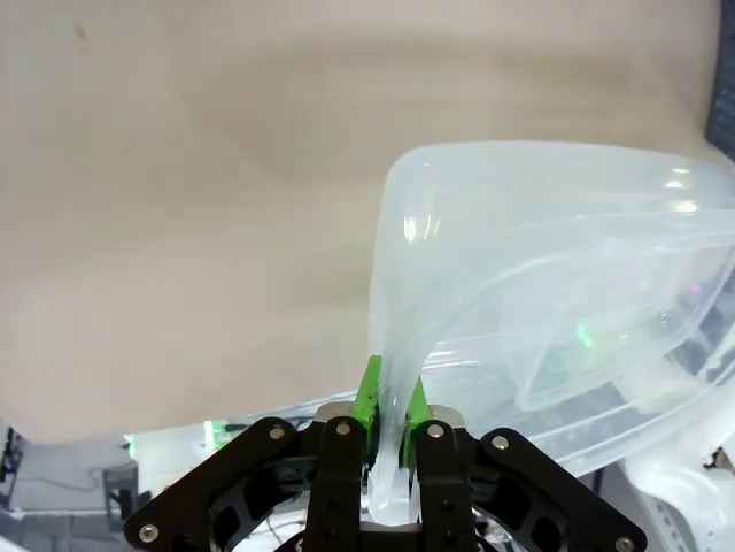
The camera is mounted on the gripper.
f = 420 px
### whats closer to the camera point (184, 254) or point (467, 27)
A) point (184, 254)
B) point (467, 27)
B

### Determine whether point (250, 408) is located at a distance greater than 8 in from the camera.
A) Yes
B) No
A

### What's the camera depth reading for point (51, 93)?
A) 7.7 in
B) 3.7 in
A

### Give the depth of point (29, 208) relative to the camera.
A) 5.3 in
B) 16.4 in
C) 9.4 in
C

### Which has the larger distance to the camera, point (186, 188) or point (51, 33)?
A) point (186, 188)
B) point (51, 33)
A

